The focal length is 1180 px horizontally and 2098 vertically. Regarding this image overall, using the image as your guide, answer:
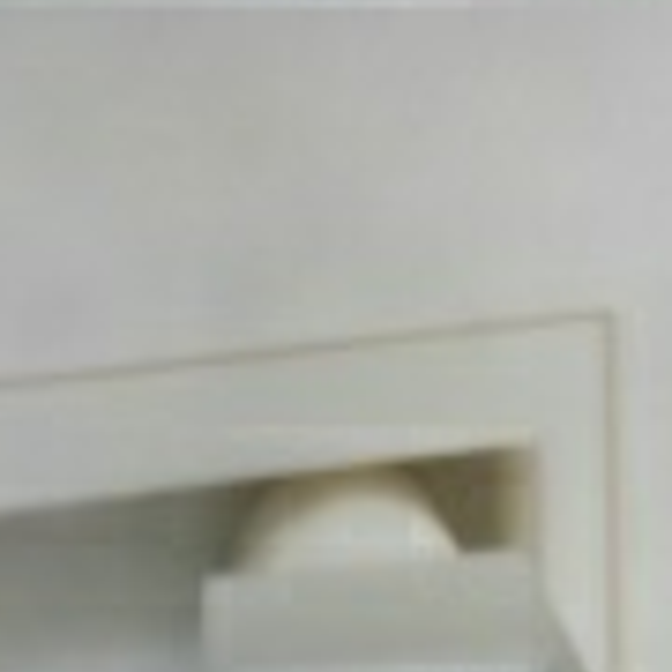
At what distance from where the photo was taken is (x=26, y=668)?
14.0 centimetres

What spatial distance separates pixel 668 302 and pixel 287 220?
38 mm

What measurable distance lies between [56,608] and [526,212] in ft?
0.205

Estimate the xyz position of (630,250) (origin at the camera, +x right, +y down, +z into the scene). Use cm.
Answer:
(2.9, -0.5, 11.8)

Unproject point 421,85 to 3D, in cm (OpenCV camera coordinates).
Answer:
(0.8, -1.4, 11.5)

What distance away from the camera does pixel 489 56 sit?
0.116 m

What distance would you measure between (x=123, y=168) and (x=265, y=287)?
0.015 meters

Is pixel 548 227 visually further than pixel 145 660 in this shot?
No

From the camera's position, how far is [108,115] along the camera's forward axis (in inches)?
4.44

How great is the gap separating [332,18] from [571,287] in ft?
0.092

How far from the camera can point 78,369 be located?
0.371ft

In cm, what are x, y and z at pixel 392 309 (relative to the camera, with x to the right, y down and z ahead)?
(0.6, -0.1, 11.6)

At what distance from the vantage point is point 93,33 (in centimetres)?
11.2

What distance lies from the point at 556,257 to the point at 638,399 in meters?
0.012

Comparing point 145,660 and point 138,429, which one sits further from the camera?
point 145,660

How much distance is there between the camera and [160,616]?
141mm

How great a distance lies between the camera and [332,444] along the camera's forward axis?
11.6 cm

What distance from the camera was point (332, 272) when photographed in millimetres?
115

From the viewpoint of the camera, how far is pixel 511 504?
0.395 ft

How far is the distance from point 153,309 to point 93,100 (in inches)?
0.48
